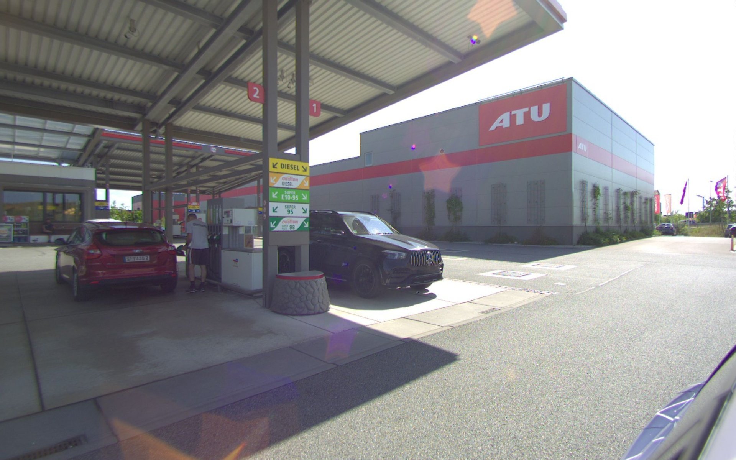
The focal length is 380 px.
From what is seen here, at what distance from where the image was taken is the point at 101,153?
2661 centimetres

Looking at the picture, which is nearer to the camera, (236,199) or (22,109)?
(236,199)

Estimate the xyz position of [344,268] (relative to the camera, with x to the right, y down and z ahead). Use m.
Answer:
(-0.40, 0.90, 8.25)

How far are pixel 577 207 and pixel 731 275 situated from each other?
37.3ft

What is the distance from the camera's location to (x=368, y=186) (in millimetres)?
33381

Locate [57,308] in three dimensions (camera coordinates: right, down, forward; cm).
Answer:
(-535, 138, 666)

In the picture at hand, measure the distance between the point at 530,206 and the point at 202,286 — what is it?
66.9ft

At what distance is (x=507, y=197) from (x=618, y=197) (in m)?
10.3

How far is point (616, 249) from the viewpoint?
63.7 feet

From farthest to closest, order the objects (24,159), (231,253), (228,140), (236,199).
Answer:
1. (24,159)
2. (228,140)
3. (236,199)
4. (231,253)

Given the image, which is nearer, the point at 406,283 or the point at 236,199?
the point at 406,283

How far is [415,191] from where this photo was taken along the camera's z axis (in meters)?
29.5

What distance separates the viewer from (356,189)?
34.4 metres

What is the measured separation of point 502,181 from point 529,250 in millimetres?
6499

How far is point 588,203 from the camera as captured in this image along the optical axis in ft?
74.7

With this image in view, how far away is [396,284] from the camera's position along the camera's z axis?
731 cm

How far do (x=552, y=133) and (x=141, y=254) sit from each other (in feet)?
72.6

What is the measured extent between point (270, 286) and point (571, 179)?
2034cm

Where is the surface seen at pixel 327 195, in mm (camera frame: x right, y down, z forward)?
(-3502, -2833, 37532)

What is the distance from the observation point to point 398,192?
101 ft

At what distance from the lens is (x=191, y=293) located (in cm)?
787

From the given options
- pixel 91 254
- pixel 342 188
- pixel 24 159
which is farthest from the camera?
pixel 342 188
